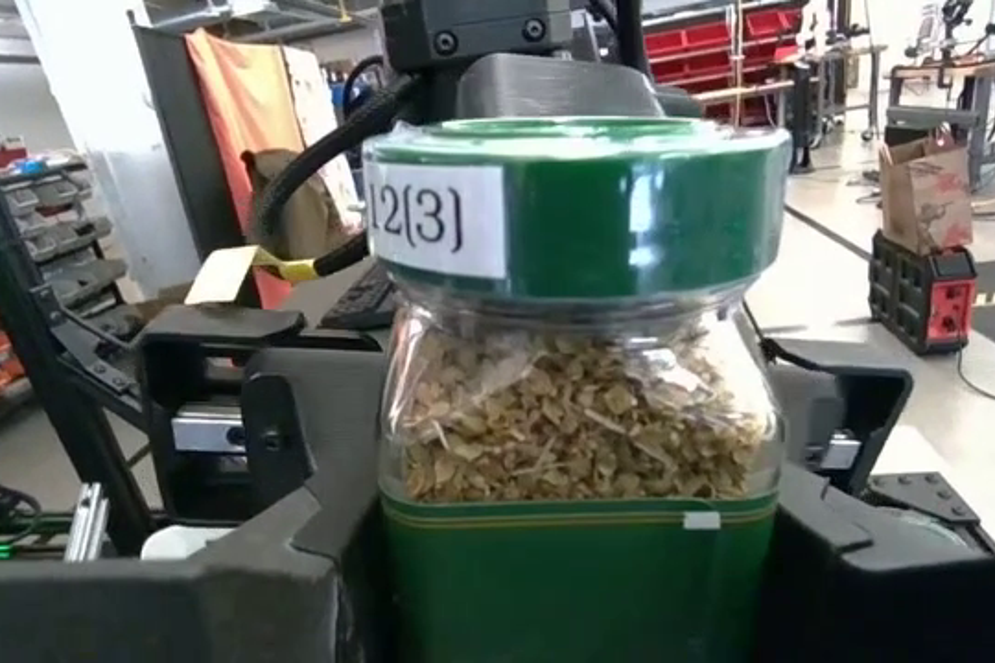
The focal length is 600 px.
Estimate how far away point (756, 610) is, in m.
0.074
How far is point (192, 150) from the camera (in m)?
2.596
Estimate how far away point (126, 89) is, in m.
3.227
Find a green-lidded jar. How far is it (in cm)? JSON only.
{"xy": [577, 232], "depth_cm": 5.7}
